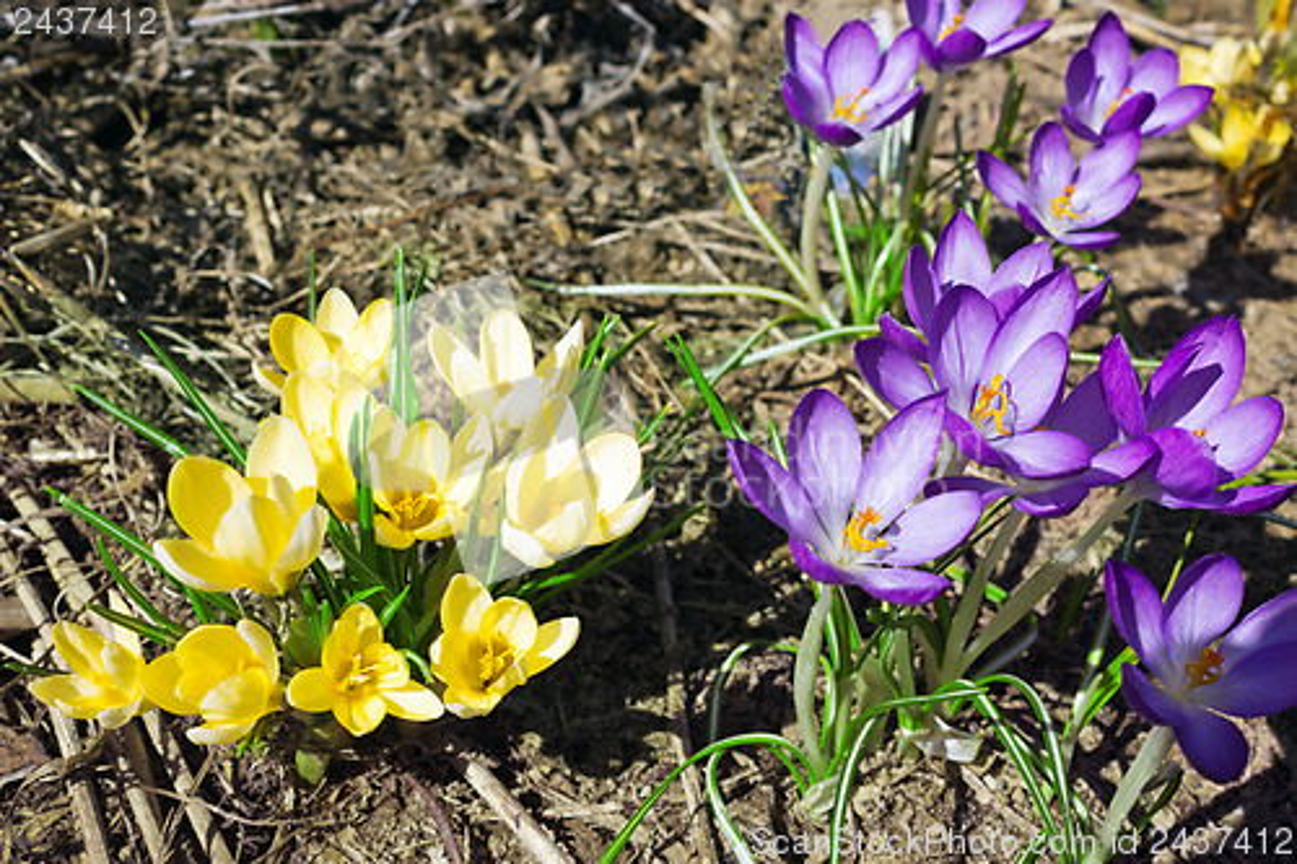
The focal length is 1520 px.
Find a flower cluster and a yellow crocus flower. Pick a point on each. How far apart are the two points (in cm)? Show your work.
Flower cluster: pixel (380, 535), depth ~ 37.3 cm
Yellow crocus flower: pixel (247, 517), depth ~ 34.1 cm
Difference in the image plane ~ 2.5 cm
Depth difference = 37.3 - 34.1 = 3.2 cm
Total distance = sqrt(difference in the image plane**2 + depth difference**2) = sqrt(2.5**2 + 3.2**2) = 4.1 cm
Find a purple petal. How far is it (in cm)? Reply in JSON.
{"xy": [826, 455], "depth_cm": 37.7}
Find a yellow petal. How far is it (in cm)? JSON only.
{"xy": [203, 494], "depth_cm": 36.1}
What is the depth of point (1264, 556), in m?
0.512
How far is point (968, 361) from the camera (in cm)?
37.3
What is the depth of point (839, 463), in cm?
37.7
